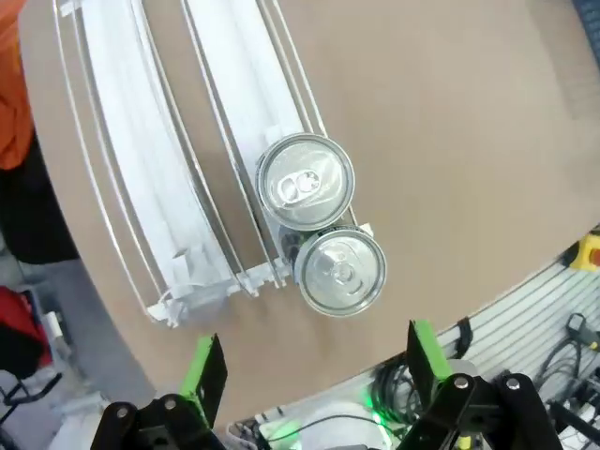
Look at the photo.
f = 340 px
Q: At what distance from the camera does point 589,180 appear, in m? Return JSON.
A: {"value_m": 0.392}
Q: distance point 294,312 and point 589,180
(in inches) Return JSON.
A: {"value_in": 19.1}
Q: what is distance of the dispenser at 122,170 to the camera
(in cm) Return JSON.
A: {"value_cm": 29.6}
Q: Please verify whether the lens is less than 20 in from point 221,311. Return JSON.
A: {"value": true}
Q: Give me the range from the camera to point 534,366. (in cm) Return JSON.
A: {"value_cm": 61.5}
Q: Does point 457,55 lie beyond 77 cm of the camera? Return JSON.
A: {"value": false}
